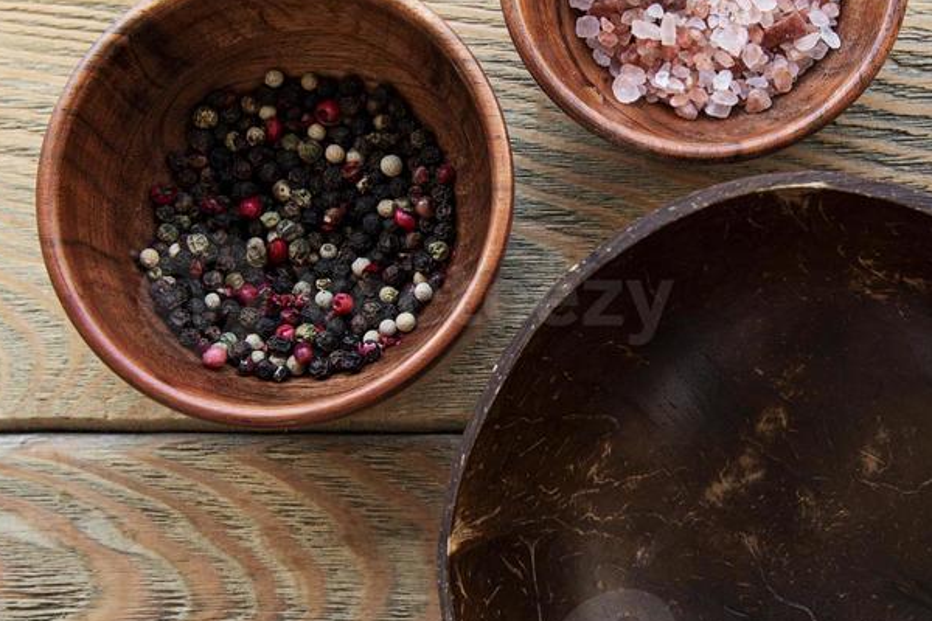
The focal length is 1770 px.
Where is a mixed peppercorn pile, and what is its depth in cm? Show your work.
Pixel: (300, 227)
Edge pixels: (184, 345), (413, 112)
Apparent size = √((413 − 184)² + (345 − 112)²) = 327 px
True size ≈ 6.7 cm
Distance = focal length × true size / apparent size = 1770 × 6.7 / 327 = 36.3 cm
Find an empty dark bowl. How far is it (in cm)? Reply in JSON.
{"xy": [816, 561], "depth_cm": 37.2}
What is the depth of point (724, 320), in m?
0.368
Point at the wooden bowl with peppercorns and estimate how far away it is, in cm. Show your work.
Pixel: (275, 194)
Edge pixels: (62, 303), (490, 86)
Apparent size = √((490 − 62)² + (303 − 86)²) = 480 px
True size ≈ 9.8 cm
Distance = focal length × true size / apparent size = 1770 × 9.8 / 480 = 36.1 cm
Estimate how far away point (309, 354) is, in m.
0.356
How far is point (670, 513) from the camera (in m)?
0.372
